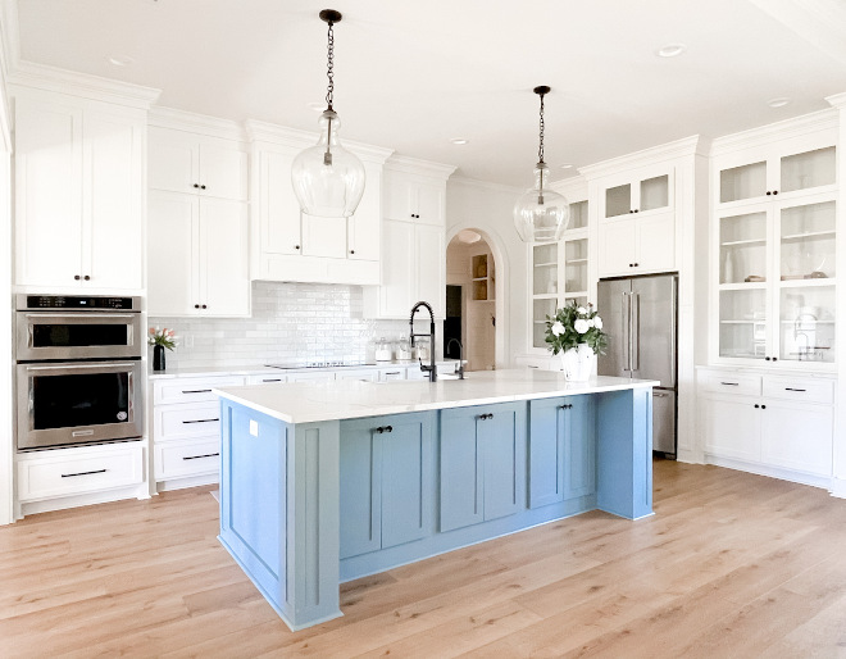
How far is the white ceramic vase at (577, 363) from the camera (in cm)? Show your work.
Edges: (579, 345), (579, 382)
Real span ≈ 24.1 cm
Span in pixels = 382 − 345 = 37 px
Focal length ≈ 580 px
Depth = focal length × real span / span in pixels = 580 × 24.1 / 37 = 377.8 cm
